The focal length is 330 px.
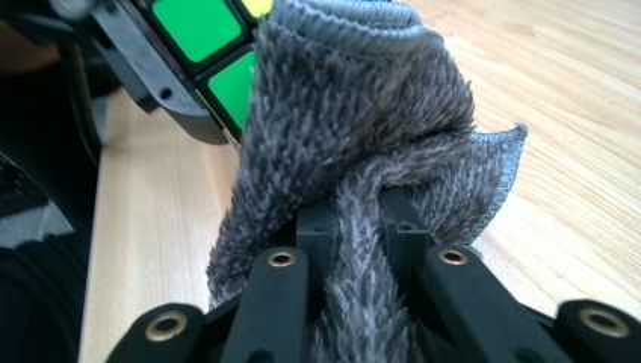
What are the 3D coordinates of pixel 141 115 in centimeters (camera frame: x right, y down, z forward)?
(-16.4, -6.0, 30.1)

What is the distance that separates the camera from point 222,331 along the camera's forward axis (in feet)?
0.21

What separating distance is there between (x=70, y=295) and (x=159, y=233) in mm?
109

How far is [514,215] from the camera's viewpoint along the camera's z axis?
19.0 centimetres

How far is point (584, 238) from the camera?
17.7 centimetres

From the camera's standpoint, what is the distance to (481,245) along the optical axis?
0.18 metres

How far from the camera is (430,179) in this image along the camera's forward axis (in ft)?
0.34

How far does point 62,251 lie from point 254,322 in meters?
0.31

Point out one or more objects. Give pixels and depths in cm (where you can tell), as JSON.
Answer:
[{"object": "cloth", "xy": [356, 150], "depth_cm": 8.2}, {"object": "cube", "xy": [204, 46]}]

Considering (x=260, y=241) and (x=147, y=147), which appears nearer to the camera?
(x=260, y=241)

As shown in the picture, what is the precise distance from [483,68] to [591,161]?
0.13 meters

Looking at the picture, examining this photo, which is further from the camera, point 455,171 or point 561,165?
point 561,165

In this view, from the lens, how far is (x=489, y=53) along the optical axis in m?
0.31

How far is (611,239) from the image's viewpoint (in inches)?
6.87

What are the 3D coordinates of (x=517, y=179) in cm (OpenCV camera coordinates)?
(12.6, -0.1, 20.8)

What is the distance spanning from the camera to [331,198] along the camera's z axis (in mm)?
86

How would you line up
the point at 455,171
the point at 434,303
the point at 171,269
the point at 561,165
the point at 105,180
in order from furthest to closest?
1. the point at 105,180
2. the point at 561,165
3. the point at 171,269
4. the point at 455,171
5. the point at 434,303
